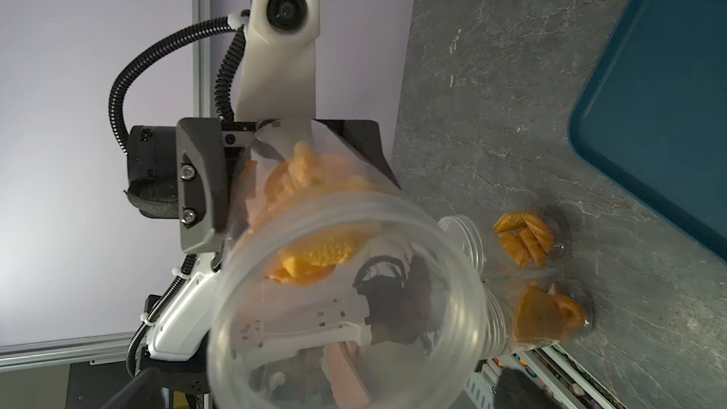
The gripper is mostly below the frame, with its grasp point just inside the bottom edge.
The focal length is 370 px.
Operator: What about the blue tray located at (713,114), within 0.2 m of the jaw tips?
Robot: no
